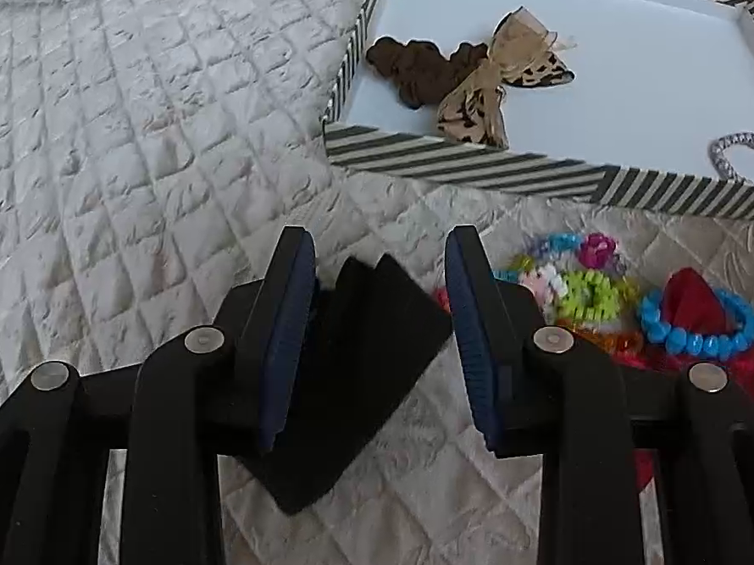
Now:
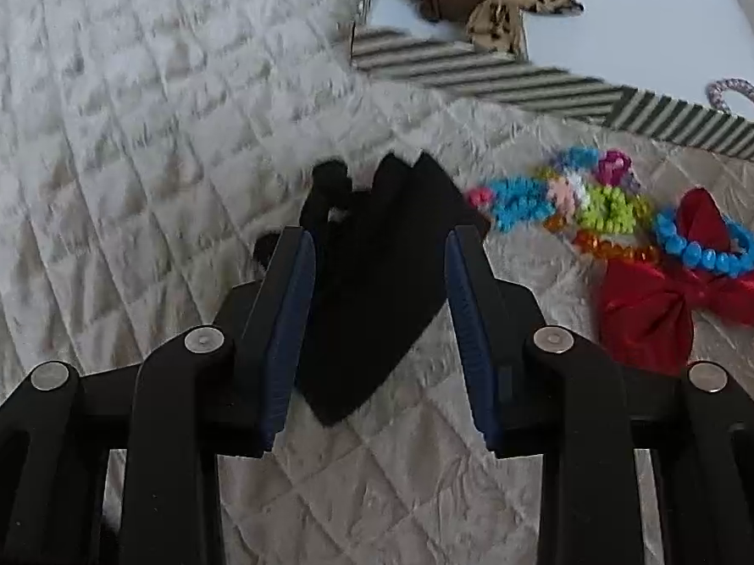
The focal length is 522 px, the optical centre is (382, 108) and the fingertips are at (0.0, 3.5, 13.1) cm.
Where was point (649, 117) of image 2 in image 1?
[638, 192]
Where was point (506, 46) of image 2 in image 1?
[480, 133]
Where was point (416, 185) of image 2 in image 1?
[377, 286]
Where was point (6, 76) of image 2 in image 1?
[10, 175]
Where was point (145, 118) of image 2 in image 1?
[134, 217]
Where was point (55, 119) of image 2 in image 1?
[53, 218]
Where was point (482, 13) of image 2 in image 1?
[454, 100]
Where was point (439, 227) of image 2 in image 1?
[402, 321]
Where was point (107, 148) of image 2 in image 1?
[99, 247]
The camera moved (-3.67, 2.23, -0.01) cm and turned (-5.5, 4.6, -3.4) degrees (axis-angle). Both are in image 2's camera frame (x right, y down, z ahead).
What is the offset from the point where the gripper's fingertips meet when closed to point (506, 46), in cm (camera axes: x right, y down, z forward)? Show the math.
Same point in image 1: (480, 133)
Lens distortion: small
With the camera's turn undone = (480, 133) rotated by (5.5, -4.6, 3.4) degrees = (437, 87)
Shift in x = 437 − 506 = -69 px
Pixels from centre = 437 − 382 = 55 px
Depth = (focal length × move right − pixels from centre × move ahead) ÷ shift = (522 × (-3.67) − 55 × (-0.01)) ÷ (-69) = (-1915.74 − (-0.55)) ÷ (-69) = -1915.19 ÷ (-69) = 27.8 cm
Right of the camera ≈ 6.8 cm
Down from the camera ≈ -3.4 cm
From the fingertips = (right, down, depth) − fingertips = (6.8, -3.4, 27.8) − (0.0, 3.5, 13.1) = (6.8, -6.9, 14.7) cm
Between the fingers? no
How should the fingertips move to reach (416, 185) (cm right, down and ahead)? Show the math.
Same point in image 1: (377, 286)
Lens distortion: small
With the camera's turn undone = (377, 286) rotated by (5.5, -4.6, 3.4) degrees = (327, 231)
Shift in x = 327 − 416 = -89 px
Pixels from centre = 327 − 382 = -55 px
Depth = (focal length × move right − pixels from centre × move ahead) ÷ shift = (522 × (-3.67) − (-55) × (-0.01)) ÷ (-89) = (-1915.74 − 0.55) ÷ (-89) = -1916.29 ÷ (-89) = 21.5 cm
Right of the camera = (x − centre x) × depth ÷ focal length = (416 − 382) × 21.5 ÷ 522 = 1.4 cm
Down from the camera = (y − centre y) × depth ÷ focal length = (185 − 108) × 21.5 ÷ 522 = 3.2 cm
From the fingertips = (right, down, depth) − fingertips = (1.4, 3.2, 21.5) − (0.0, 3.5, 13.1) = (1.4, -0.3, 8.4) cm
Between the fingers? no
